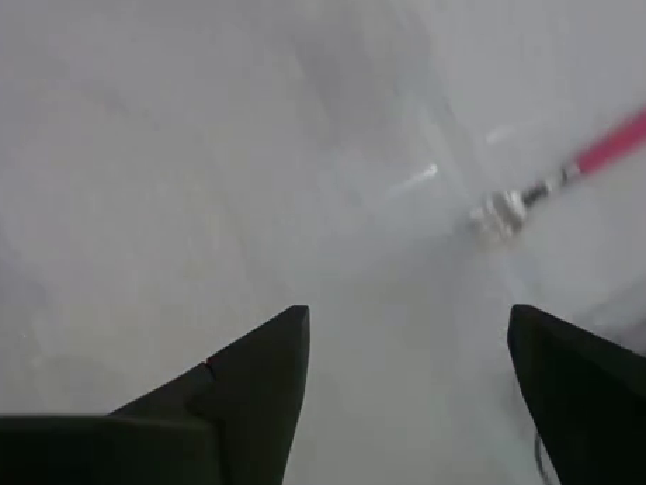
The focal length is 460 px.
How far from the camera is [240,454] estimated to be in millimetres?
66

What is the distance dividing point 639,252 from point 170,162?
1.081 feet

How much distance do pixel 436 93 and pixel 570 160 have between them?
0.10m

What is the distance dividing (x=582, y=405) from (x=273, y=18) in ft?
1.08

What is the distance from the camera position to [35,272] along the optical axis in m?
0.36

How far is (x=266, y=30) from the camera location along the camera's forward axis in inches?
13.07

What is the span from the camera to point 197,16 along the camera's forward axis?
1.127 ft

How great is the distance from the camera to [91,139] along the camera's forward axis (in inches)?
14.07

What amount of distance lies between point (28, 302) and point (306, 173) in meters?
0.23

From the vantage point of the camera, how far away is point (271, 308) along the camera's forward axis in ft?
1.06

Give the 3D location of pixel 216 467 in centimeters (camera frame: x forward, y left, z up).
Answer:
(5.8, 1.3, -2.8)

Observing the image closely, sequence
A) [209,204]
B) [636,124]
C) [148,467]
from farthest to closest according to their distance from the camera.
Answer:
[209,204] → [636,124] → [148,467]

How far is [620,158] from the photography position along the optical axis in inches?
10.93

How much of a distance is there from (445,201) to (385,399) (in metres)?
0.14

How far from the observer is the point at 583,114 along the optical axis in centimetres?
28.3

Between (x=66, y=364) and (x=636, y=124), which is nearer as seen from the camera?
(x=636, y=124)

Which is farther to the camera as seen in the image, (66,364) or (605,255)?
(66,364)

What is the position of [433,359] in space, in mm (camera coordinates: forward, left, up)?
(299, -75, -79)

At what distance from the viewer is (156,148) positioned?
0.35m

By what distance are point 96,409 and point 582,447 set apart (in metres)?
0.36

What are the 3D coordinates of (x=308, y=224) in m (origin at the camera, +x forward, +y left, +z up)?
(0.320, 0.009, 0.013)

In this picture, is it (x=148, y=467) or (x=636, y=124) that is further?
(x=636, y=124)

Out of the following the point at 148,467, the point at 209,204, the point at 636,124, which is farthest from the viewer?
the point at 209,204
